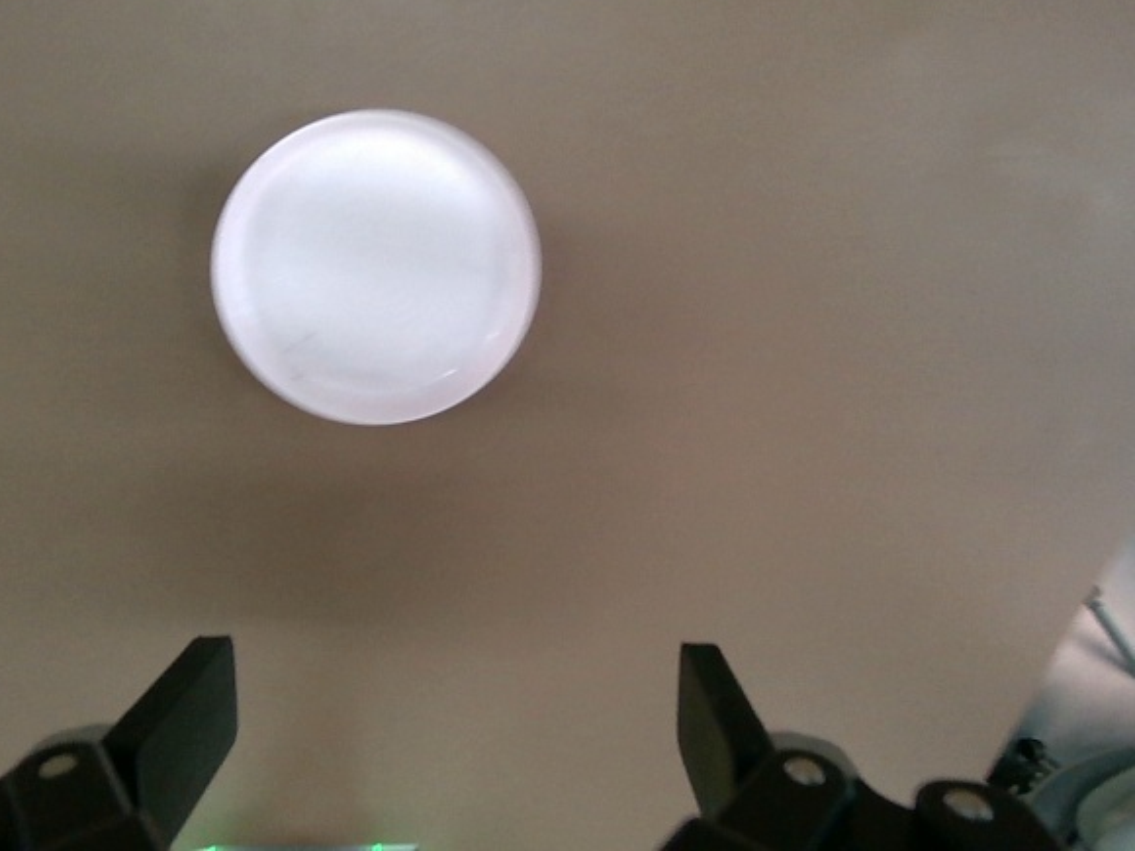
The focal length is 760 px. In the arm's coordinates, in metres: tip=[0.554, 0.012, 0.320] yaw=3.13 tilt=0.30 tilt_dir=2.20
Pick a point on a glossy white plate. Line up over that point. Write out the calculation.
Glossy white plate: at (376, 245)
Spot straight below the gripper: (392, 302)
Gap right in the picture ≈ -0.007 m
Gap up in the picture ≈ 0.036 m
Picture right, in the arm's axes = (cos(yaw), sin(yaw)) = (cos(3.13), sin(3.13)) = (-1.000, 0.012)
Picture up, in the arm's axes = (-sin(yaw), cos(yaw)) = (-0.012, -1.000)
Move = gap right * picture right + gap up * picture up = -0.007 * (-1.000, 0.012) + 0.036 * (-0.012, -1.000) = (0.007, -0.036) m
Goal = tip + move = (0.554, 0.012) + (0.007, -0.036) = (0.561, -0.024) m
Length of the move = sqrt(0.007^2 + (-0.036)^2) = 0.037 m
Lined up before moving (within 0.02 m)? 0.037 >= 0.02, so no
